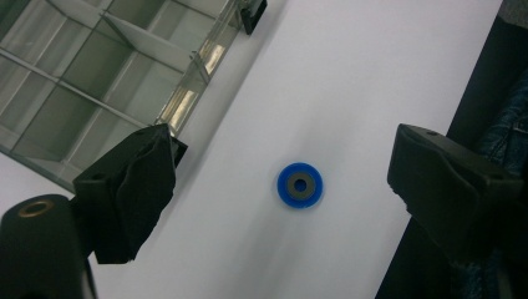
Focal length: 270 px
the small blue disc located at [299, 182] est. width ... 2.8 cm
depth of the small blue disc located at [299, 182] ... 17.7 cm
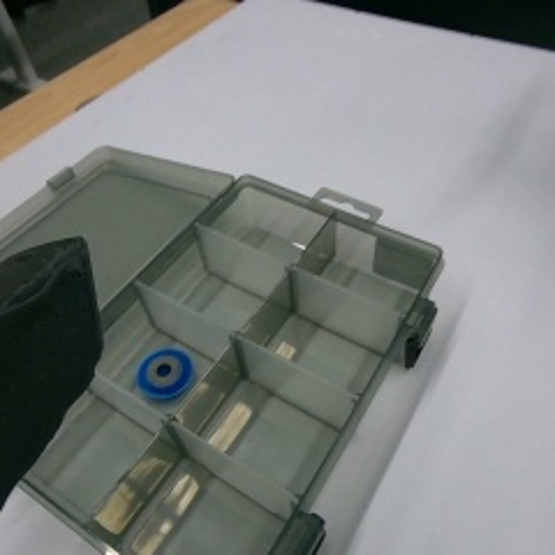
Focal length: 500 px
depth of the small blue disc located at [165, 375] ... 26.3 cm
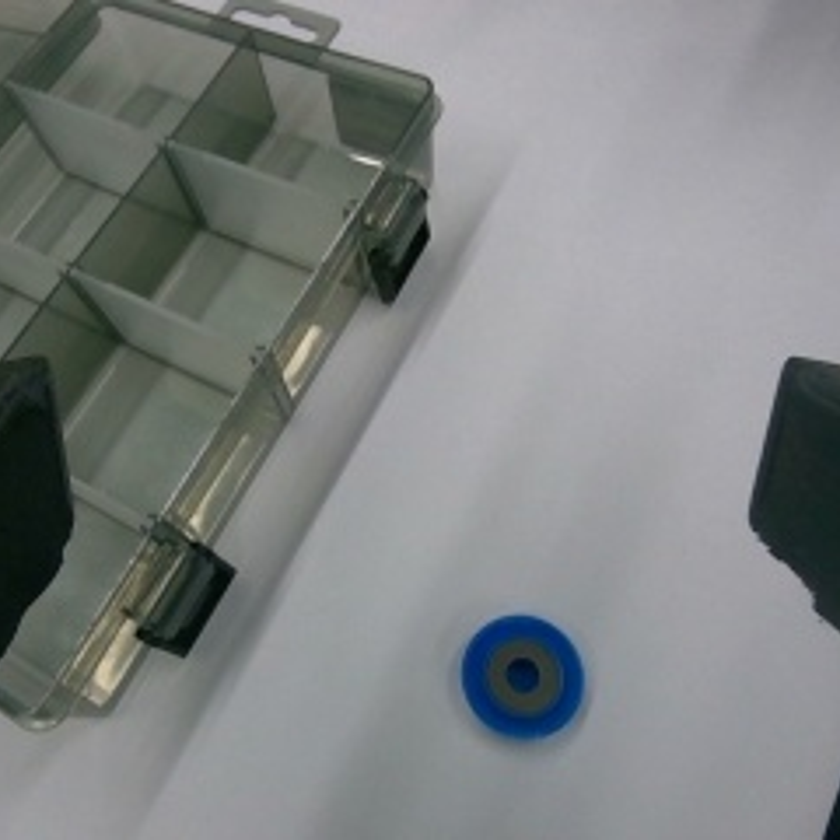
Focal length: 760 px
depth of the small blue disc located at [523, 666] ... 18.8 cm
